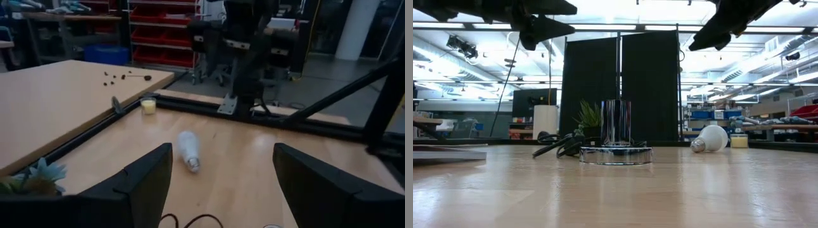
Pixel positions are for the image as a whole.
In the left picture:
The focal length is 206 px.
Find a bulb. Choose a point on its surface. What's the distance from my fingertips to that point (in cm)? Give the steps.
Where the fingertips would meet: at (222, 151), depth ≈ 11.0 cm
Bulb: at (188, 148), depth ≈ 45.8 cm
Ahead = object depth - fingertip depth = 45.8 - 11.0 = 34.8 cm
Right of the fingertips ≈ -4.5 cm
Down from the fingertips ≈ 5.4 cm
Straight-line distance = √(ahead² + right² + down²) = √(34.8² + (-4.5)² + 5.4²) = 35.5 cm
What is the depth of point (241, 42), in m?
0.353
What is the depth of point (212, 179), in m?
0.432
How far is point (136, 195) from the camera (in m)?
0.062
